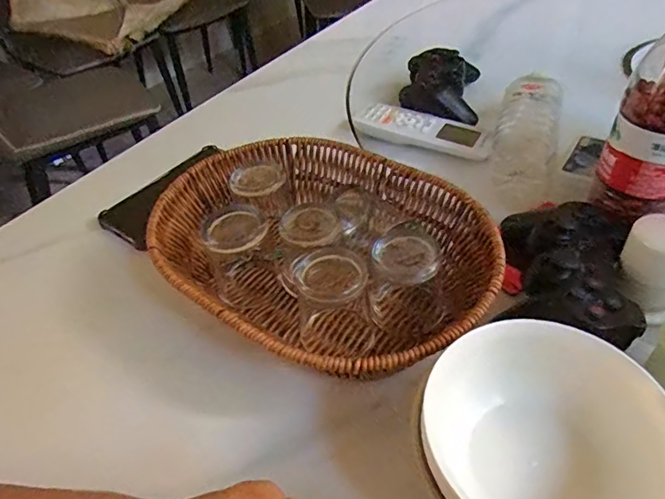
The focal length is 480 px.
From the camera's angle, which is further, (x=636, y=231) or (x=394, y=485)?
(x=636, y=231)

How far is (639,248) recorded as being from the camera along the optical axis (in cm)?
34.1

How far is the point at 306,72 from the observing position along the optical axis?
2.396 ft

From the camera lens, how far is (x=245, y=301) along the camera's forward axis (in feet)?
1.282

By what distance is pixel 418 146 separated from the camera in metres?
0.547

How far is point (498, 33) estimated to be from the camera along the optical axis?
0.813 meters

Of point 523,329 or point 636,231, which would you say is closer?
point 523,329

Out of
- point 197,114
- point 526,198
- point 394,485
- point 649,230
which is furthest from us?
point 197,114

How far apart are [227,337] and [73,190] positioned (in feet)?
0.983

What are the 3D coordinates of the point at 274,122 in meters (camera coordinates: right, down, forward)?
(-0.088, -0.192, 0.729)

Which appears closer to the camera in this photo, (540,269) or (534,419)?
(534,419)

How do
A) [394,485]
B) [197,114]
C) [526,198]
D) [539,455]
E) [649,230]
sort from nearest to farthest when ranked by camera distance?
[539,455] < [394,485] < [649,230] < [526,198] < [197,114]

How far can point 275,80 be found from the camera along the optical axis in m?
0.725

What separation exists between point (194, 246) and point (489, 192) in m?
0.273

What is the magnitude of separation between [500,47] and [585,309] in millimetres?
595

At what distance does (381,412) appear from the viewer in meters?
0.318

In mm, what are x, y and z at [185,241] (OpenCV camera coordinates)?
(-125, -7, 411)

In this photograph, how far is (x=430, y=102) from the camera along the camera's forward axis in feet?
1.876

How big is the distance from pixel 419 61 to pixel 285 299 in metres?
0.426

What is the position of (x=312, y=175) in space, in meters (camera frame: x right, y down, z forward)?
(-0.020, -0.071, 0.461)

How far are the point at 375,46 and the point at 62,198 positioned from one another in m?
0.536

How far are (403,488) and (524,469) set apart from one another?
7.3 cm

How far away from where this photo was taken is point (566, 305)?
32.0 cm
